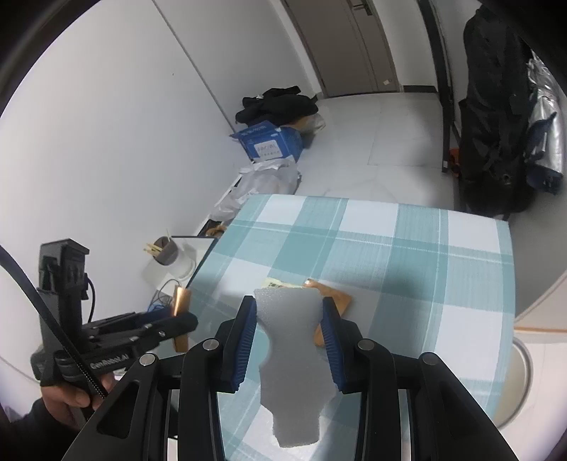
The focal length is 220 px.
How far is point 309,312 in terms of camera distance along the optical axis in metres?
0.111

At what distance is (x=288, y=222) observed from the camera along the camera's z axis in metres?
0.331

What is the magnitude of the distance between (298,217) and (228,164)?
1.046 metres

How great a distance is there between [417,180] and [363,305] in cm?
88.4

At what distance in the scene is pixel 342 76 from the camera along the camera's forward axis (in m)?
1.747

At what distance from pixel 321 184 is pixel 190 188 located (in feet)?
2.195

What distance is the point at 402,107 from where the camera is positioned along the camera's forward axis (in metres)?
1.346

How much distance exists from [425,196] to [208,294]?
2.900 ft

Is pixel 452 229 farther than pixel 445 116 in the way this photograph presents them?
No

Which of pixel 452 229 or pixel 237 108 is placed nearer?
pixel 452 229

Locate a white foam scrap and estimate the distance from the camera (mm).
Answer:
(291,340), 104 mm

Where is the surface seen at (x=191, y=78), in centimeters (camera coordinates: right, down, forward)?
(-52.5, -90.8, 84.3)

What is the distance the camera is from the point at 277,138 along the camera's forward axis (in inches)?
45.19

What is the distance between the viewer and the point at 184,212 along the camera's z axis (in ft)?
3.313

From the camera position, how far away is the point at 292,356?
100 millimetres

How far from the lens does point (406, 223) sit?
0.247 m

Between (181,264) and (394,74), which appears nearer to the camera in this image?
(181,264)

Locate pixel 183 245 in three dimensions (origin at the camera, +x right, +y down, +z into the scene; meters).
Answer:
(-0.496, -0.005, 0.954)
